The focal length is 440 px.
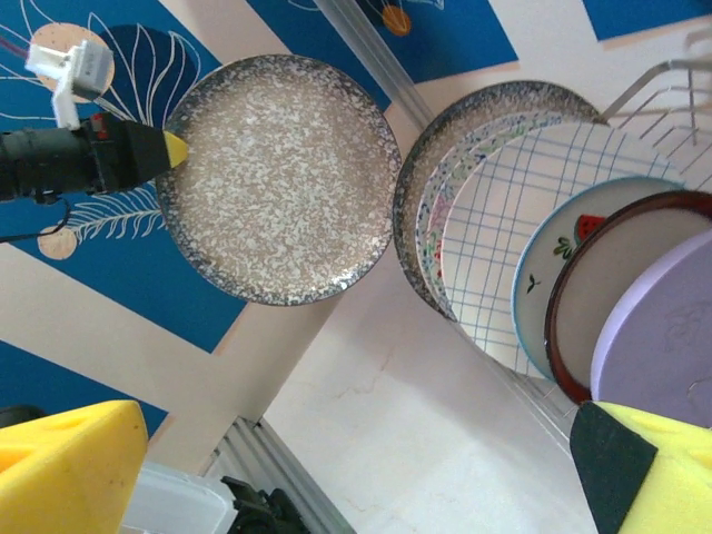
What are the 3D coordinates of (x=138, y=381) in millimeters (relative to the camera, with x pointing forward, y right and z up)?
(738, -366, -194)

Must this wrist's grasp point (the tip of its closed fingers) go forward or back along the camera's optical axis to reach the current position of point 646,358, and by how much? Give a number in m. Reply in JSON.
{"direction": "forward", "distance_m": 0.207}

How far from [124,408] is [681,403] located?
1.237 feet

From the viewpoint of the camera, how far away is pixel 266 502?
0.65 meters

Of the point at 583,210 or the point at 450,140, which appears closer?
the point at 583,210

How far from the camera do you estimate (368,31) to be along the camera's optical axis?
81.7 centimetres

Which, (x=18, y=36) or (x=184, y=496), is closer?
(x=184, y=496)

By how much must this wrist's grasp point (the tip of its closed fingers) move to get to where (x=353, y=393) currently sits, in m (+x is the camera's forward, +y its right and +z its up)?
(0.599, -0.002, -0.167)

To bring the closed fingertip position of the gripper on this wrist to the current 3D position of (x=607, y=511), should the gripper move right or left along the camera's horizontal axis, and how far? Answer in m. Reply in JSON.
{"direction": "right", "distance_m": 0.047}

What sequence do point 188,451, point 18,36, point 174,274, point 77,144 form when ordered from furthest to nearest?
point 188,451
point 174,274
point 18,36
point 77,144

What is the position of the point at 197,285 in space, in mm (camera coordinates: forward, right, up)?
(761, -273, -32)

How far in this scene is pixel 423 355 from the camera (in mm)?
644

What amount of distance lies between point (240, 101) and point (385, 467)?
486 millimetres

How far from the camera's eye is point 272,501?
658 mm

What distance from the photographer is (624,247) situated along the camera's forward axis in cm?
34.1

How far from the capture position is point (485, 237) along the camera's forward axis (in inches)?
17.11

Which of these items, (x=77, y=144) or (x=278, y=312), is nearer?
(x=77, y=144)

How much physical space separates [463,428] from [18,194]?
0.52m

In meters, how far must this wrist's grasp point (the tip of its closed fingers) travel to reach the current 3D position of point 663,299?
0.28

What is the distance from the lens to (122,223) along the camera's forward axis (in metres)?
0.68

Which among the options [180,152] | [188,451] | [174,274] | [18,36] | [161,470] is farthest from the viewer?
[188,451]

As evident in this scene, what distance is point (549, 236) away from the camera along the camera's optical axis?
1.259 ft

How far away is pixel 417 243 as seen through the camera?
0.47 metres

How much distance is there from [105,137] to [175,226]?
0.11 meters

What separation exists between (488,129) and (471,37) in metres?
0.35

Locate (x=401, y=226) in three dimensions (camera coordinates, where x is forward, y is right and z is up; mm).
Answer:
(479, 52, 44)

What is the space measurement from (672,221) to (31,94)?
2.507 feet
